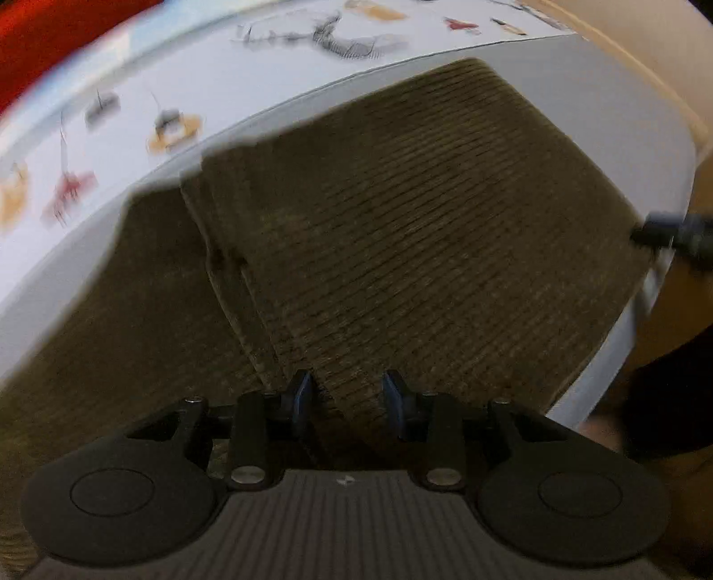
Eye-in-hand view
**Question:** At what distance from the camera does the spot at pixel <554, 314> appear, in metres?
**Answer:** 0.172 metres.

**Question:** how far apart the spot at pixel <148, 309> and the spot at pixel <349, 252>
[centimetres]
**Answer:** 12.1 centimetres.

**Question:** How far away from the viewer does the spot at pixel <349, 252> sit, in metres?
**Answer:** 0.174 metres.

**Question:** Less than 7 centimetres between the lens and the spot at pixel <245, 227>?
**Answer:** No.

